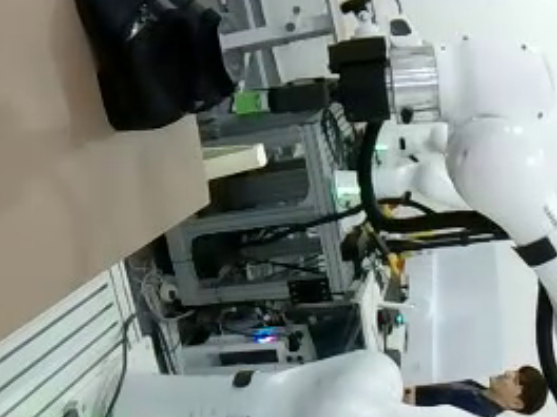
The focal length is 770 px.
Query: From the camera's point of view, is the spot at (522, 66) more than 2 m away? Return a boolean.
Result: false
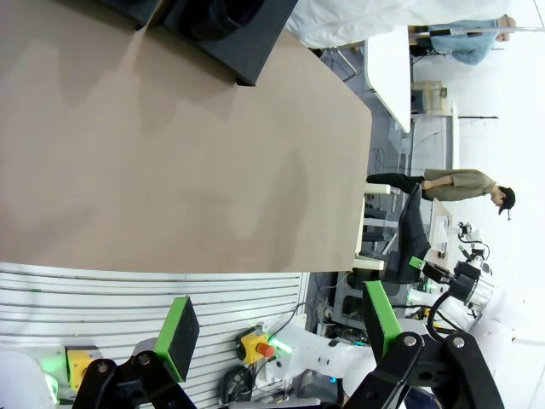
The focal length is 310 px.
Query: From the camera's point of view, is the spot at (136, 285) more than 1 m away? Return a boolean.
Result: false
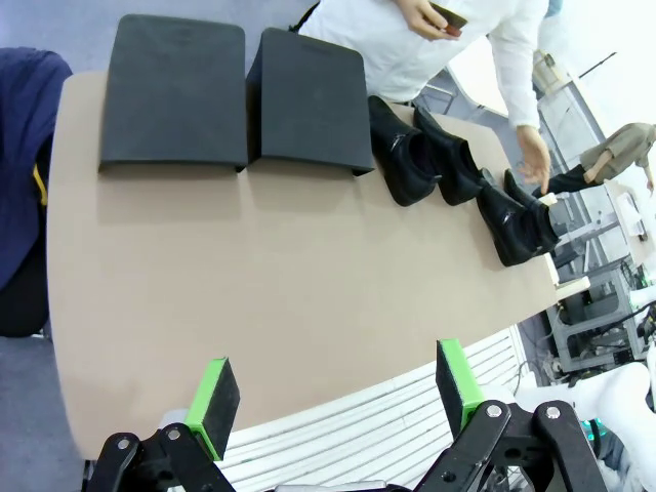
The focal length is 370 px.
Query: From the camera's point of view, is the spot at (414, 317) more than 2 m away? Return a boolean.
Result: false
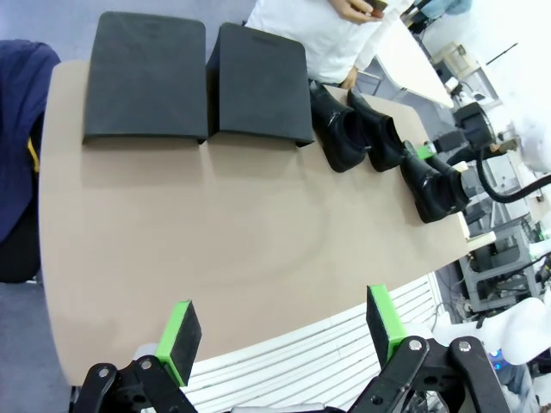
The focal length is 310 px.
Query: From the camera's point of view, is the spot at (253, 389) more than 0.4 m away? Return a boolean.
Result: true
